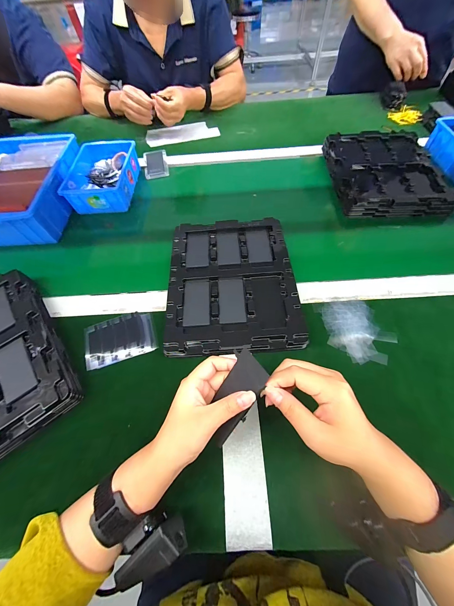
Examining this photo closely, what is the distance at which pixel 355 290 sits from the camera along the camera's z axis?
15.83 inches

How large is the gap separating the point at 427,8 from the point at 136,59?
0.84 m

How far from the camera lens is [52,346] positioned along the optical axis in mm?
348

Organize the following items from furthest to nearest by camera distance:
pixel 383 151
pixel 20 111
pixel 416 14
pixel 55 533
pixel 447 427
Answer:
pixel 20 111 > pixel 416 14 > pixel 383 151 > pixel 447 427 > pixel 55 533

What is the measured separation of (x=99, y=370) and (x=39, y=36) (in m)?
1.10

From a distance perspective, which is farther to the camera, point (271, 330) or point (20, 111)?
point (20, 111)

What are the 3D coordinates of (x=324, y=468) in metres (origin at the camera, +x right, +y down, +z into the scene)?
(0.112, 0.191, 0.264)

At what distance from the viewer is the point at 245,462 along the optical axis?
0.946 feet

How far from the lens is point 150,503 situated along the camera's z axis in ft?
0.75

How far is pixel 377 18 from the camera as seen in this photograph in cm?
64.7

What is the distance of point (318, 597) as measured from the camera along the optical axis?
0.23m

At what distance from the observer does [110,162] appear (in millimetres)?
598

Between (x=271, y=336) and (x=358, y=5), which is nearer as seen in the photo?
(x=271, y=336)

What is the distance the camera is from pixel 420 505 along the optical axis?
0.20m

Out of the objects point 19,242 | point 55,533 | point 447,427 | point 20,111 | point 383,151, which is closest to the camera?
point 55,533

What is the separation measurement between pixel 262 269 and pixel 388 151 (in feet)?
1.57

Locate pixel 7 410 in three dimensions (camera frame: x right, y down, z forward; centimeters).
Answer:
(-28.5, 13.9, 29.7)

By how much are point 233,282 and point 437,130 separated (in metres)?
0.65

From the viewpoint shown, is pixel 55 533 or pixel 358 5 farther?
pixel 358 5

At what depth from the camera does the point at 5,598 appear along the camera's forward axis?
19.2cm

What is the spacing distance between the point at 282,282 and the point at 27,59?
110.5 cm

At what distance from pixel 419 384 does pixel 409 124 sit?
758 millimetres

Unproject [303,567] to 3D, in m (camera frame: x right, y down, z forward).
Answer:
(0.109, 0.376, 0.325)
